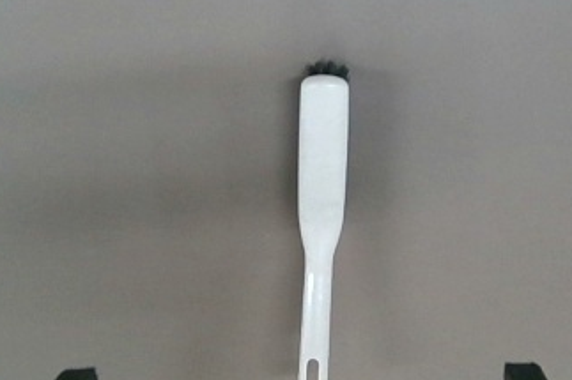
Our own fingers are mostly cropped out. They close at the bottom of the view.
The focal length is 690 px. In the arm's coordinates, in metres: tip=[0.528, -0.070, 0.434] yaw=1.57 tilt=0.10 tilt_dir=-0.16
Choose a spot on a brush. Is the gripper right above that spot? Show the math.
Brush: pixel (321, 156)
Where the gripper would land: (337, 97)
Offset right in the picture: about -0.013 m
Offset up in the picture: about -0.048 m
Picture right, in the arm's axes = (cos(yaw), sin(yaw)) = (cos(1.57), sin(1.57)) = (0.001, 1.000)
Picture up, in the arm's axes = (-sin(yaw), cos(yaw)) = (-1.000, 0.001)
Move = offset right * picture right + offset up * picture up = -0.013 * (0.001, 1.000) + (-0.048) * (-1.000, 0.001) = (0.048, -0.013) m
Goal = tip + move = (0.528, -0.070) + (0.048, -0.013) = (0.576, -0.083) m
Distance to move = sqrt(0.048^2 + (-0.013)^2) = 0.050 m
Lined up (within 0.02 m)? 0.050 >= 0.02, so no
